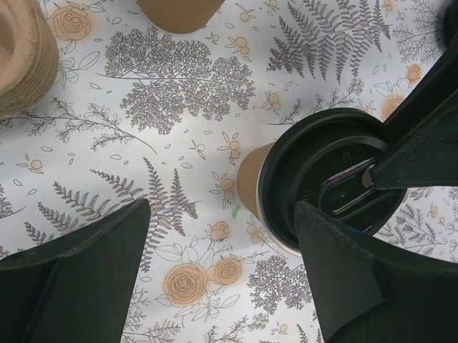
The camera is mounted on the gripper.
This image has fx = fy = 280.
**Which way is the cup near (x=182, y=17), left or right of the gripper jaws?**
left

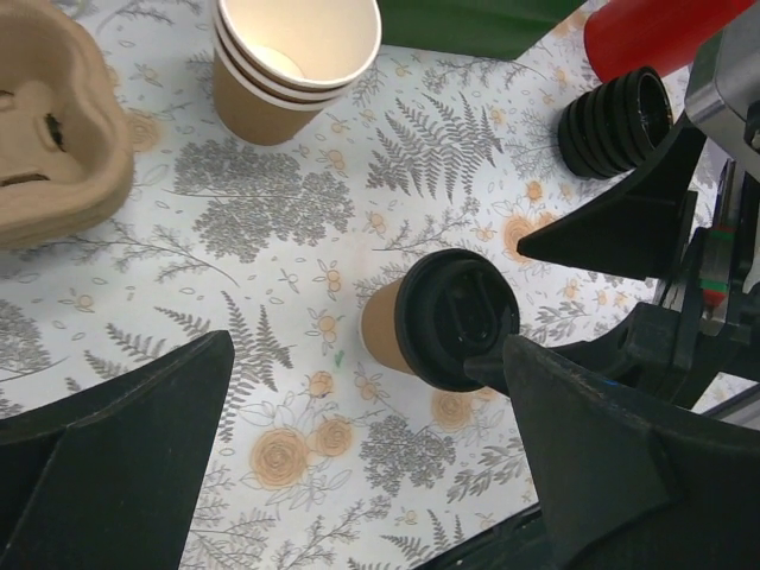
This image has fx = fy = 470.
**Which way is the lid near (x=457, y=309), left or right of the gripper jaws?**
right

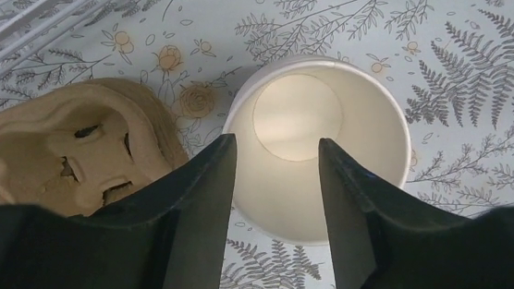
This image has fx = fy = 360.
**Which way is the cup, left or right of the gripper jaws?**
right

